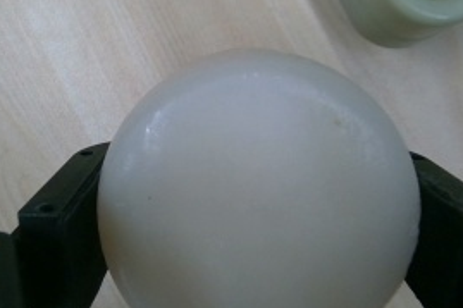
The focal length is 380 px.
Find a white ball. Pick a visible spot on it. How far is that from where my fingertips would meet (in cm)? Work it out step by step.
Where the fingertips would meet: pixel (237, 159), depth ≈ 11.2 cm
White ball: pixel (260, 209), depth ≈ 7.0 cm
Ahead = object depth - fingertip depth = 7.0 - 11.2 = -4.2 cm
Right of the fingertips ≈ 0.1 cm
Down from the fingertips ≈ 0.7 cm
Total distance = √(ahead² + right² + down²) = √((-4.2)² + 0.1² + 0.7²) = 4.3 cm
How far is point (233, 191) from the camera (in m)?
0.07
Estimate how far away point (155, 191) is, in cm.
7.1
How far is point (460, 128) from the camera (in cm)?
15.0
